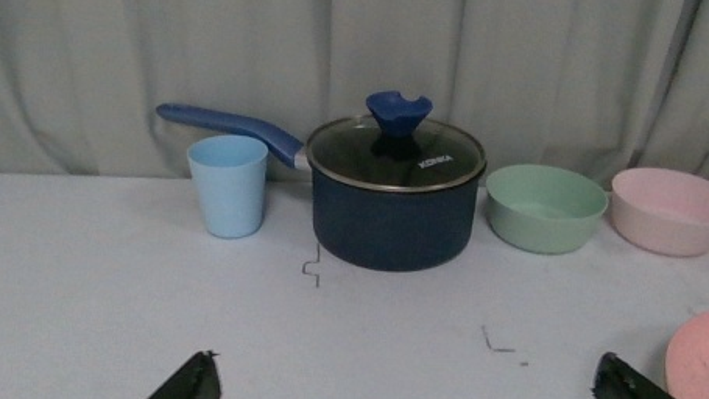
Need to know: does aligning with the dark blue saucepan at <398, 200> require a leftward move of the jaws? Answer in JSON.
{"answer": false}
How far past the fingertips, in the pointing direction, is the dark blue saucepan at <398, 200>? Measure in cm. Answer in JSON.
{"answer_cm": 39}
